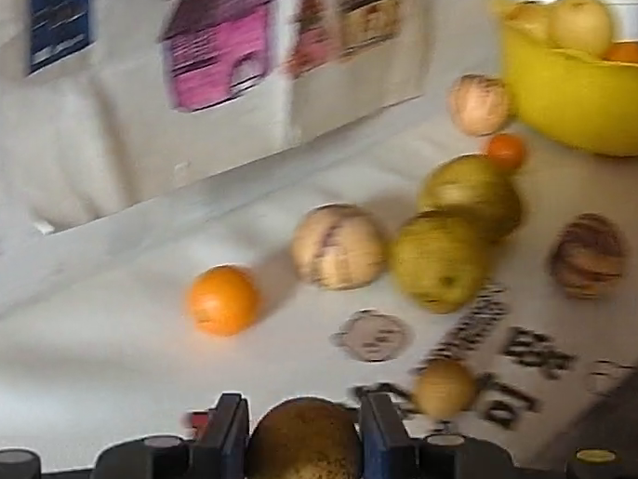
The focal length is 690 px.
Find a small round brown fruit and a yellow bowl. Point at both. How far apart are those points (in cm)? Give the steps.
Small round brown fruit: pixel (335, 245), depth ≈ 35.5 cm
Yellow bowl: pixel (583, 102), depth ≈ 51.4 cm
Offset across the image ≈ 23.9 cm
Depth offset = 51.4 − 35.5 = 15.9 cm
Straight-line distance = √(offset across the image² + depth offset²) = √(23.9² + 15.9²) = 28.7 cm
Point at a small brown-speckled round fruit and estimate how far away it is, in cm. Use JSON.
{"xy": [304, 459], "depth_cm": 12.8}
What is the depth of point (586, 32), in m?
0.47
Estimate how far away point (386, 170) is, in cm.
49.7
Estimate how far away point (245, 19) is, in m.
0.37
